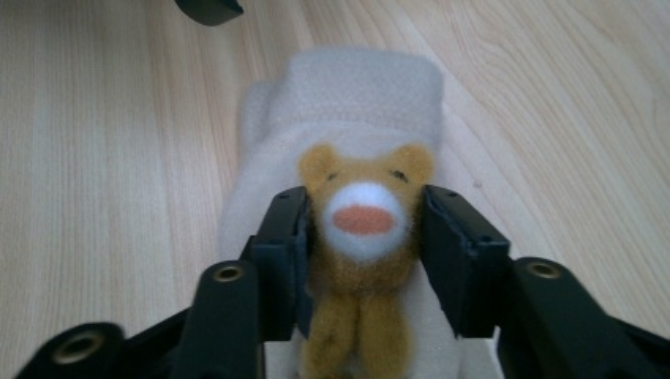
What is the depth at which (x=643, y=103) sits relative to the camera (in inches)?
7.65

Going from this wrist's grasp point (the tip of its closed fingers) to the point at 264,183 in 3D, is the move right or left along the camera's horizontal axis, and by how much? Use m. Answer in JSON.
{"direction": "left", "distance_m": 0.038}

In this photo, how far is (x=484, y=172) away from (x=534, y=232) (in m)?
0.037

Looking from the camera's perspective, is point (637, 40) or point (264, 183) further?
point (637, 40)

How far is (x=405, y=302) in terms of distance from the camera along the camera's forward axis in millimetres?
94

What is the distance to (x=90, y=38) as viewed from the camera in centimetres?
19.5

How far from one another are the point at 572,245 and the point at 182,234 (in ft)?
0.609

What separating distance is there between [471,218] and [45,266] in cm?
17.9

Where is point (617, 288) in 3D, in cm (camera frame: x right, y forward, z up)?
(13.1, 15.8, -4.6)

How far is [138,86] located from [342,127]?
4.85 inches

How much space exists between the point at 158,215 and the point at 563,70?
0.774ft

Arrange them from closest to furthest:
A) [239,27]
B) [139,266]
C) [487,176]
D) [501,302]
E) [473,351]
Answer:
[501,302] < [473,351] < [139,266] < [487,176] < [239,27]

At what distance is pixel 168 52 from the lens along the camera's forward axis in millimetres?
194

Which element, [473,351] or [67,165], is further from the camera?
[67,165]

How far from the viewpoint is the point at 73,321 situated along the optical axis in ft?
0.475

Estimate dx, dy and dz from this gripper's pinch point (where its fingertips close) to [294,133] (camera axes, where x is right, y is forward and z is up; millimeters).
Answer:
(-26, 34, 30)

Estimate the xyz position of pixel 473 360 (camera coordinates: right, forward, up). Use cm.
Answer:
(5.3, 13.1, -6.6)

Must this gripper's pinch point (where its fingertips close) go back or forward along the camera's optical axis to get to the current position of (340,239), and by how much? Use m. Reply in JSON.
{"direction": "back", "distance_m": 0.024}

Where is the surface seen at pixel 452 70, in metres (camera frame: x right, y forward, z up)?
(0.068, 0.197, 0.069)

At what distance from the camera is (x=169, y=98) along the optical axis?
184 millimetres

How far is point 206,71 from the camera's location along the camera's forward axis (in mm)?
191

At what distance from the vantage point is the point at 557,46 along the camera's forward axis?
207 mm

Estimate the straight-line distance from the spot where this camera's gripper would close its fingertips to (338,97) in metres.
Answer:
0.061

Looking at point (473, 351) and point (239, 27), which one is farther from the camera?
point (239, 27)

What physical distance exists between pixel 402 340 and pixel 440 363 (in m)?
0.021

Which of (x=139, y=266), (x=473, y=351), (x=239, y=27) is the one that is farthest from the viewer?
(x=239, y=27)

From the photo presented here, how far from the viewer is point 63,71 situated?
18.7 cm
